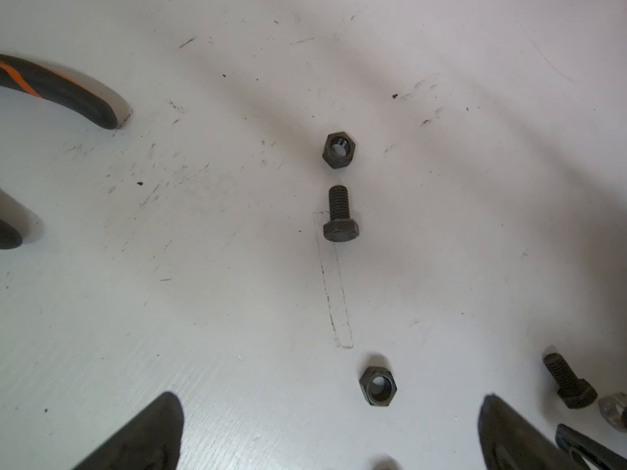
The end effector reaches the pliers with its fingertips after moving 17.6 cm to the left, 9.0 cm up and 12.8 cm forward.
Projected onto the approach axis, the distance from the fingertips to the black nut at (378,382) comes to 7.8 cm.
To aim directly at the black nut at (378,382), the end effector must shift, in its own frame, down.
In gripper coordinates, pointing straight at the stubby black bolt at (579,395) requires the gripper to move down.
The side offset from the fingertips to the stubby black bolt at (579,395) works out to 18.1 cm to the right.
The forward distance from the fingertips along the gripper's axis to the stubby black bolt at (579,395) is 8.4 cm.
